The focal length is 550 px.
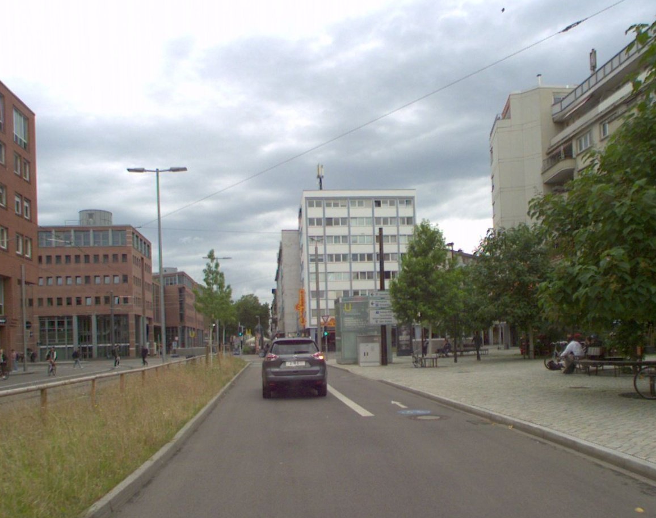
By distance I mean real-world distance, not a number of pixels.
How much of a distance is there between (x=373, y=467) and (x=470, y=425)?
3.56 meters

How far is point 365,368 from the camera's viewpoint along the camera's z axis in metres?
30.5

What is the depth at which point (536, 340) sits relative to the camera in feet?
111

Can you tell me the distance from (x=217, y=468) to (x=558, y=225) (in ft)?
32.8

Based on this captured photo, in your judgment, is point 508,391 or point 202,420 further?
point 508,391

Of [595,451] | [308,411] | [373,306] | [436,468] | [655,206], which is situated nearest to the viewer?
[436,468]

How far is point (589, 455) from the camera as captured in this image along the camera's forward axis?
686 cm

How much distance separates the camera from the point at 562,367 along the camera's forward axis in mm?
20937

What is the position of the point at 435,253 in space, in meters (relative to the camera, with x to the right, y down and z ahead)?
(5.71, -0.18, 29.54)

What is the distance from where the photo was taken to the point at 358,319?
1417 inches

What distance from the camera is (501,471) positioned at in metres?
6.13

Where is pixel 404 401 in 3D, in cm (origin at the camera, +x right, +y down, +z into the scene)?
(195, 359, 1363)

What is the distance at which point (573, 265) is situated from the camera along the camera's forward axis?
12240 millimetres

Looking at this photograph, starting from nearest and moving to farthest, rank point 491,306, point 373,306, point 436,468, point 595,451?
point 436,468, point 595,451, point 491,306, point 373,306

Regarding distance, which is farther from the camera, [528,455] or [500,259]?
[500,259]

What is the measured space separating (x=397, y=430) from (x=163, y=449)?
3.92 m

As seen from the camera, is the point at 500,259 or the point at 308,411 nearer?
the point at 308,411

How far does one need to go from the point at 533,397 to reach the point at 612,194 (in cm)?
467

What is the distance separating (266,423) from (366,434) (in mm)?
2371

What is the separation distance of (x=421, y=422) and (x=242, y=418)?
3711 millimetres

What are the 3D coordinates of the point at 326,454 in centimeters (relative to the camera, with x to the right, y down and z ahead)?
(-2, 268, 732)

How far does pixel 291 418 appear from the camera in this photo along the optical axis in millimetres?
10786

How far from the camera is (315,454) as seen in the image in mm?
7315
